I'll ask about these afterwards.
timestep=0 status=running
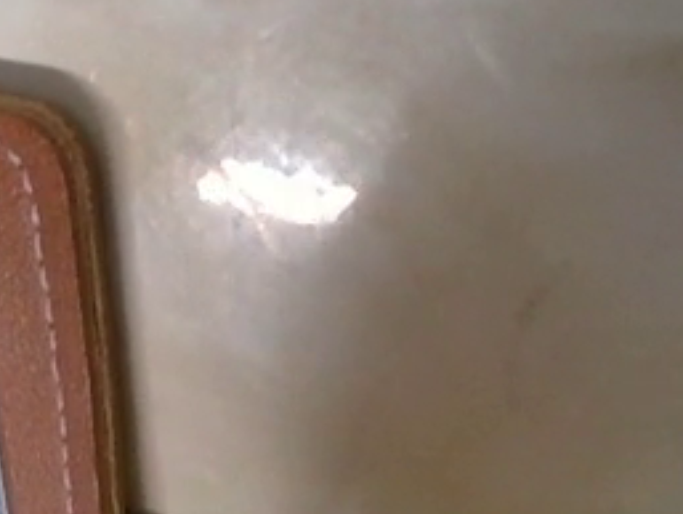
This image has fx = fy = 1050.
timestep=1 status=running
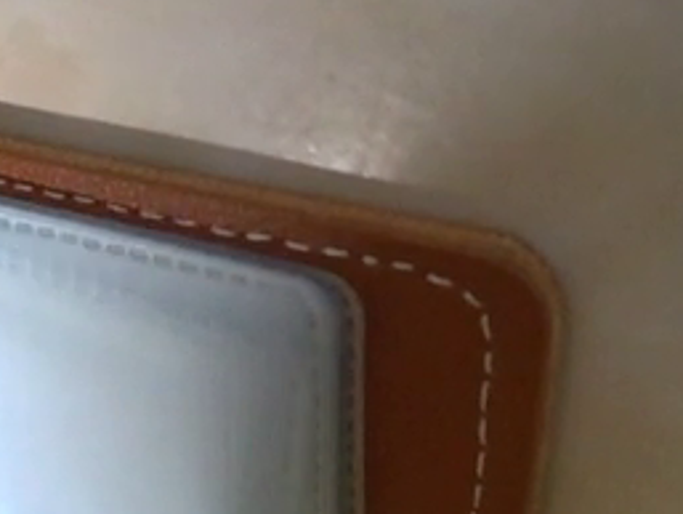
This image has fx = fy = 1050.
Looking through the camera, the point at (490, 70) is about 2.6 in away.
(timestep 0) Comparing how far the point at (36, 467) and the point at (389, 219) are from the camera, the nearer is the point at (389, 219).
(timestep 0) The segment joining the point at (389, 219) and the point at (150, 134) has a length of 0.8 in.
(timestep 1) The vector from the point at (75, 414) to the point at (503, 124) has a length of 1.7 in.
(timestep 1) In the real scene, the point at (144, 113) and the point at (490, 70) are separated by 1.1 in, point to point.
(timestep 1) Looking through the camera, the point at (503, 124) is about 2.6 in away.
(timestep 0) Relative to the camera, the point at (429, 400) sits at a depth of 3.1 in.
